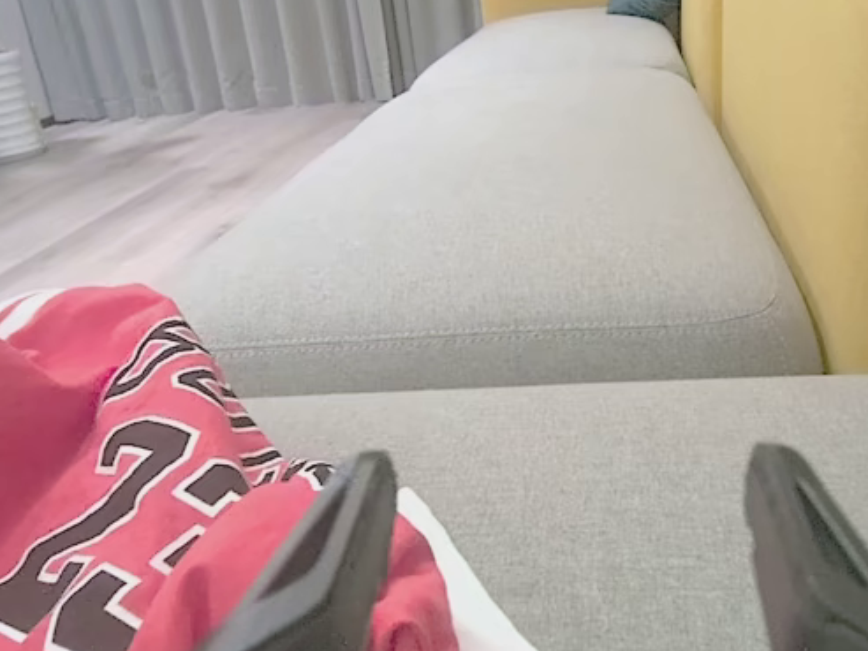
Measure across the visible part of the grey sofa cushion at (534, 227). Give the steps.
True size ~ 49.5 cm
Endpoints: (221, 240), (759, 218)
Size in pixels = sqrt((759 - 221)**2 + (240 - 218)**2) = 538 px
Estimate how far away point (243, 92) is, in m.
3.71
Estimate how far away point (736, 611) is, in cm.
28.6
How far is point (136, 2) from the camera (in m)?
3.55
